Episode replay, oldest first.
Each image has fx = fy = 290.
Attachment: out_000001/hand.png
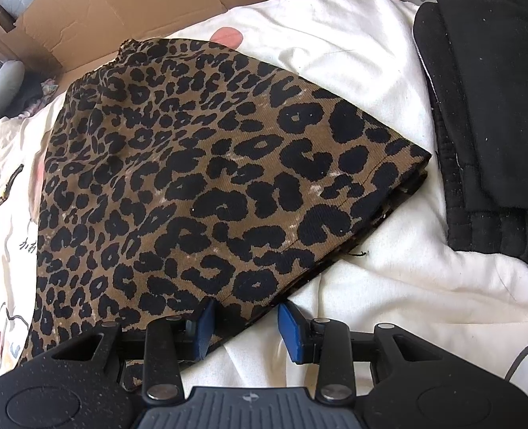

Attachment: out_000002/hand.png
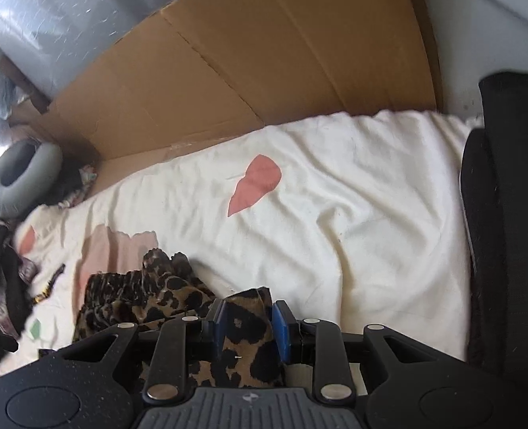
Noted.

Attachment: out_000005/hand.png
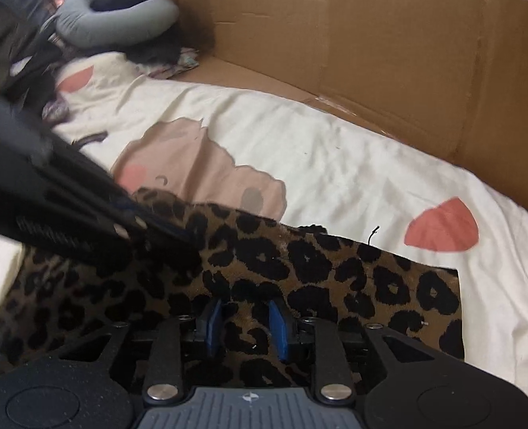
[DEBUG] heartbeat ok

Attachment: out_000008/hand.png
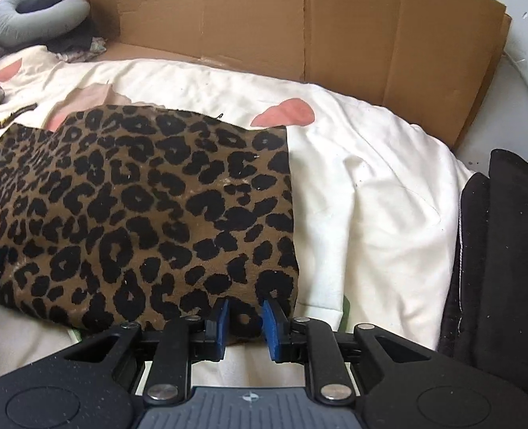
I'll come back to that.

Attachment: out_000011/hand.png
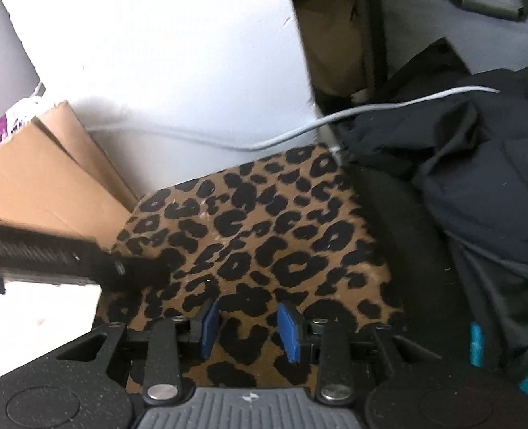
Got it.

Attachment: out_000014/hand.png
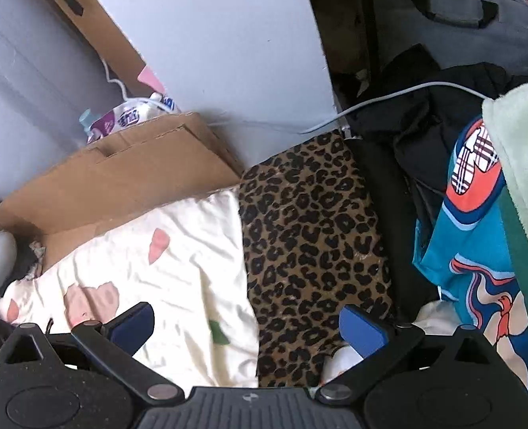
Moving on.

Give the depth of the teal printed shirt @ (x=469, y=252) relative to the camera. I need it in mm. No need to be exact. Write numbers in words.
Two hundred eleven millimetres
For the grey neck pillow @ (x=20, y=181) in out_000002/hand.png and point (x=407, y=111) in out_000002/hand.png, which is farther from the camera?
The grey neck pillow @ (x=20, y=181) in out_000002/hand.png
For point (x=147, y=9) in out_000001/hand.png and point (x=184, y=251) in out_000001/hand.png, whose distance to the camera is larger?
Point (x=147, y=9) in out_000001/hand.png
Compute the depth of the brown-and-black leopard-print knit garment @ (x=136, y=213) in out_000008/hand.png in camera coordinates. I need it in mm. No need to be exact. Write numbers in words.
One hundred eighty-three millimetres
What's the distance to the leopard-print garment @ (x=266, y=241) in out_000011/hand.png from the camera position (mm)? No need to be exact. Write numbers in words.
Two hundred millimetres
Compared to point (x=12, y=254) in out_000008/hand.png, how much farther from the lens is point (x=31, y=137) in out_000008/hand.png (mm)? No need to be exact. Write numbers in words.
Ninety-eight millimetres
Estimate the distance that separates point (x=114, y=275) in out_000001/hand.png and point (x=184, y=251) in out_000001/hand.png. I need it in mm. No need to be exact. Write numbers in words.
Fifty-eight millimetres
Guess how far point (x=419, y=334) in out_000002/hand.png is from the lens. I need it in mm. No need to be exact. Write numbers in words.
One hundred fifty-four millimetres
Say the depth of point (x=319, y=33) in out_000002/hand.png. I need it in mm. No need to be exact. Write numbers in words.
Two hundred twenty-eight millimetres
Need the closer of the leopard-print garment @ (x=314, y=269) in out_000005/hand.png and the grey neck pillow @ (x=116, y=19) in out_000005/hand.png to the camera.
The leopard-print garment
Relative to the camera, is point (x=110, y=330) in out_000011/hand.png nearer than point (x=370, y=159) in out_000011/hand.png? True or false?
True
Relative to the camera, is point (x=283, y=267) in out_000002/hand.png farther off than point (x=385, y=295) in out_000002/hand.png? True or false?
True
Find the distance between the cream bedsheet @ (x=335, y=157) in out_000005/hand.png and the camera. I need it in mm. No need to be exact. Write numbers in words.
Two hundred seventy-seven millimetres
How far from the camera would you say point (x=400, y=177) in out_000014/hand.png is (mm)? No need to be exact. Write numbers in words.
Four hundred thirty-one millimetres
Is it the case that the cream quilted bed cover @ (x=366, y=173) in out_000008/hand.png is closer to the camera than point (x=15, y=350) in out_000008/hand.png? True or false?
False
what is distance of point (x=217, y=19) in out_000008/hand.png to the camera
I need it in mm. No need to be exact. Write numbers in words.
Four hundred nine millimetres
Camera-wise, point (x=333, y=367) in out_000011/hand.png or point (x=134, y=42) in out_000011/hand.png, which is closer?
Point (x=333, y=367) in out_000011/hand.png
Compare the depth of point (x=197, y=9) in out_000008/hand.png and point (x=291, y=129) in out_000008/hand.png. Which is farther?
Point (x=197, y=9) in out_000008/hand.png
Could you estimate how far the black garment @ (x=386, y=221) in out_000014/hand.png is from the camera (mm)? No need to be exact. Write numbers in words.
Three hundred ninety-eight millimetres
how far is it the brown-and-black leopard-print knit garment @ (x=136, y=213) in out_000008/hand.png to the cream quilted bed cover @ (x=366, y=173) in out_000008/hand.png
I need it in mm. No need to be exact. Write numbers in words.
One hundred ninety-three millimetres
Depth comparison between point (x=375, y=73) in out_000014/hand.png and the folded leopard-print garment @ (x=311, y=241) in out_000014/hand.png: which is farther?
Point (x=375, y=73) in out_000014/hand.png
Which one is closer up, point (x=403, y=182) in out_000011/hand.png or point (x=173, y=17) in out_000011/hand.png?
Point (x=173, y=17) in out_000011/hand.png
